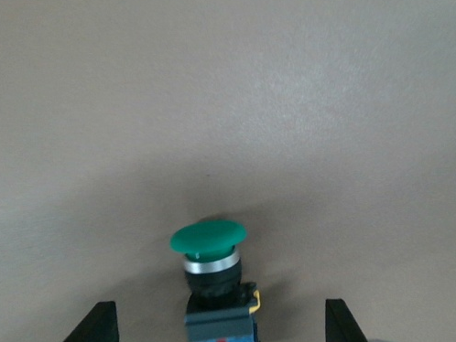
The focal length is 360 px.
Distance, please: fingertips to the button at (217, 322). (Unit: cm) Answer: 2.7 cm.
